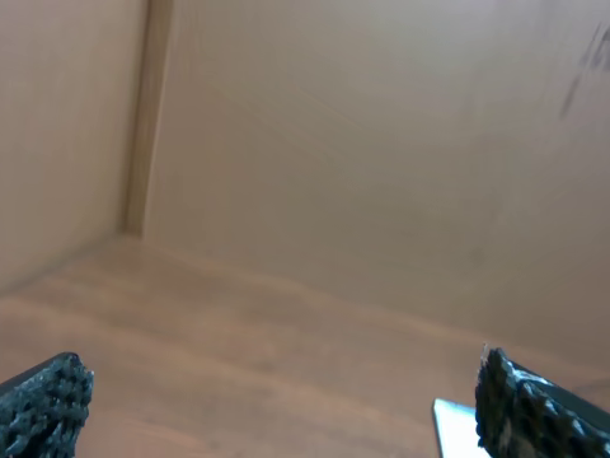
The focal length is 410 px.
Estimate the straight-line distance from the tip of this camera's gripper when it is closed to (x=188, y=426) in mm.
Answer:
533

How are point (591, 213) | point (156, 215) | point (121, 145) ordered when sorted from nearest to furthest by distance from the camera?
point (591, 213) → point (121, 145) → point (156, 215)

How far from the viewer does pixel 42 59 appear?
2.251 feet

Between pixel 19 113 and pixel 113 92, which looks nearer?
pixel 19 113

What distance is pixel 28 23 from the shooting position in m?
0.640

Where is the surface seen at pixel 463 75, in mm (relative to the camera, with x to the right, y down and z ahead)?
(327, -317, 867)

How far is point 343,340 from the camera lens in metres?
0.840

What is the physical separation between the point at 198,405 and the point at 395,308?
1.895ft

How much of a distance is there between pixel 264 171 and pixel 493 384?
0.917 meters

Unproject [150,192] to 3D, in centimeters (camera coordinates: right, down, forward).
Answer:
(-39.8, -9.3, 104.6)

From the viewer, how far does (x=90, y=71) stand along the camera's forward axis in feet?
2.687

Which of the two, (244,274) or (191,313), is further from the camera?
(244,274)

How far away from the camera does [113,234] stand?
3.453 ft

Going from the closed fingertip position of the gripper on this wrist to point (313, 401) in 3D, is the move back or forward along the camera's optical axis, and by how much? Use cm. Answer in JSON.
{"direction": "forward", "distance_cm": 55.7}

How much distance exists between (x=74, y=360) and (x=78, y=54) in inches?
33.88

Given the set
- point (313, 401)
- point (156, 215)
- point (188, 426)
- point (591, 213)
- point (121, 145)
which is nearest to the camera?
point (188, 426)

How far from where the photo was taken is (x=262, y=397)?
635mm

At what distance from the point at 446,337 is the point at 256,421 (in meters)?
0.529

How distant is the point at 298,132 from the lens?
37.36 inches

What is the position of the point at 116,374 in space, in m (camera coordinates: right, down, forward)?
(-0.284, 0.219, 0.607)

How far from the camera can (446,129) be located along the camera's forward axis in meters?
0.900

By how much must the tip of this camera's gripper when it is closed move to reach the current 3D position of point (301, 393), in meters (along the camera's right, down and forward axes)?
(-0.001, 0.231, 0.567)

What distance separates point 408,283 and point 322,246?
0.225m

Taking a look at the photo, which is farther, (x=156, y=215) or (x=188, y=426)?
(x=156, y=215)

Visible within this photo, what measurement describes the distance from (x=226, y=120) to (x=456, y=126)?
0.515 meters

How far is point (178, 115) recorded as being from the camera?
98.1cm

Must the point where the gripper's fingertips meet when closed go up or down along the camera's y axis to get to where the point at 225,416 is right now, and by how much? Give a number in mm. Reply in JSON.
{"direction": "down", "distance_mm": 233}
